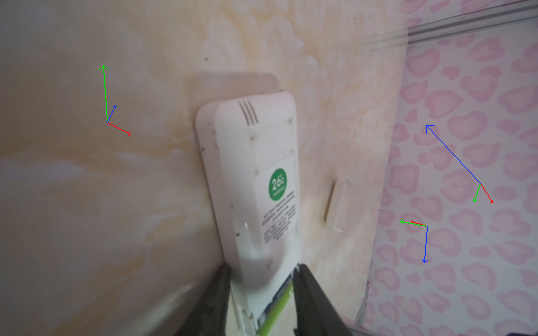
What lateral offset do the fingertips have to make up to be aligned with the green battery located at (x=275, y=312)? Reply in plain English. 0.9 cm to the right, approximately.
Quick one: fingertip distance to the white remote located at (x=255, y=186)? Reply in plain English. Around 4.7 cm, I'd say.
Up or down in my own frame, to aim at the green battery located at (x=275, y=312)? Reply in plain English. Shift down, then it points at the green battery located at (x=275, y=312).
